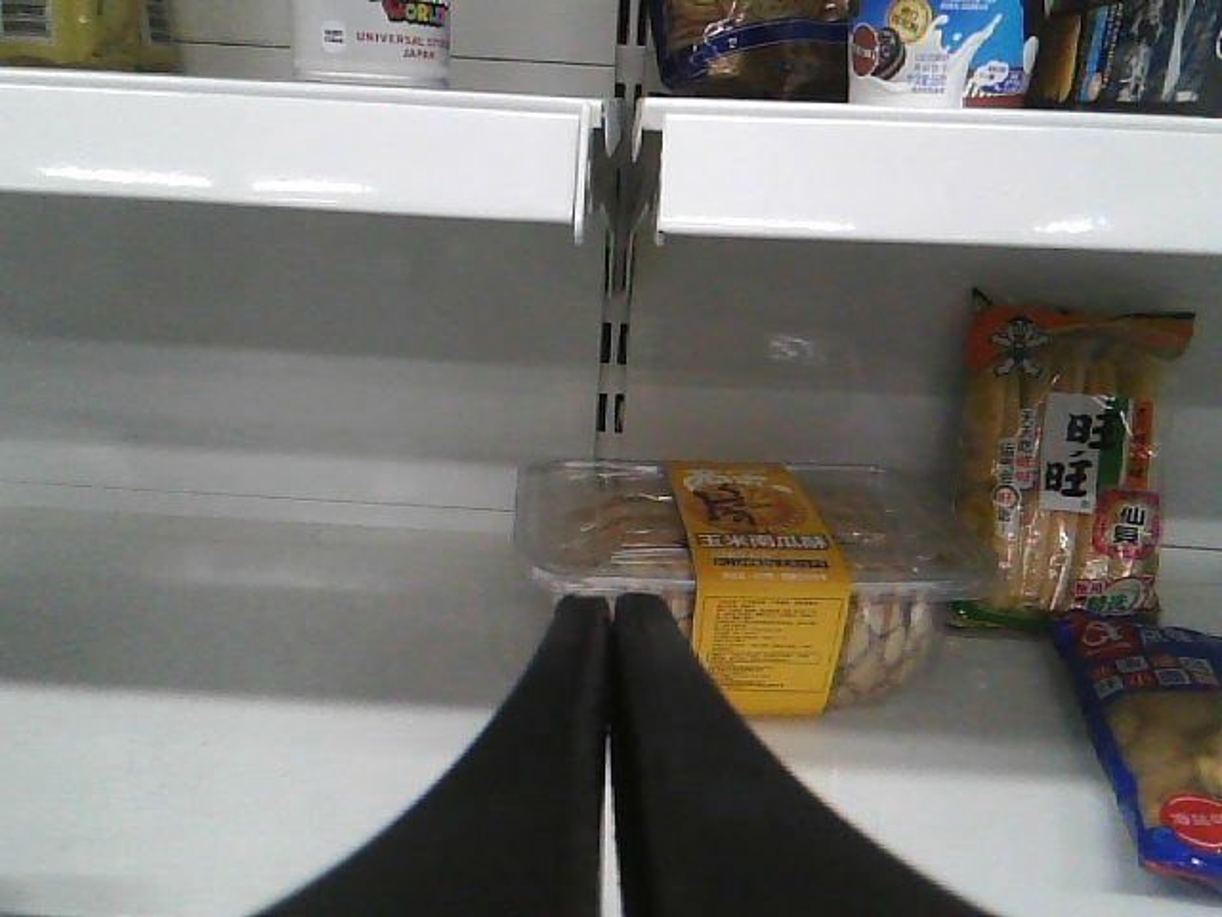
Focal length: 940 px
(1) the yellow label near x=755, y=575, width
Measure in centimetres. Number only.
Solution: 7.2
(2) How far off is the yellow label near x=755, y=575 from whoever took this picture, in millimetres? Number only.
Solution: 436
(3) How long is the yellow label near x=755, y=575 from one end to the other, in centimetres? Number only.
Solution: 14.5
